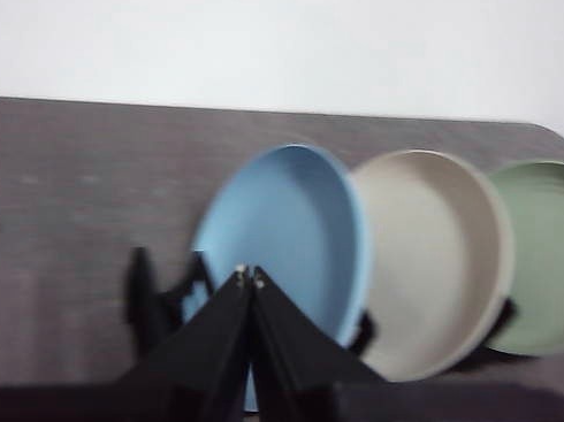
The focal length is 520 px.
In the approach direction, what's the distance between the fingertips and the blue plate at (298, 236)?
about 0.26 meters
Whether the blue plate is to the gripper's right.
yes
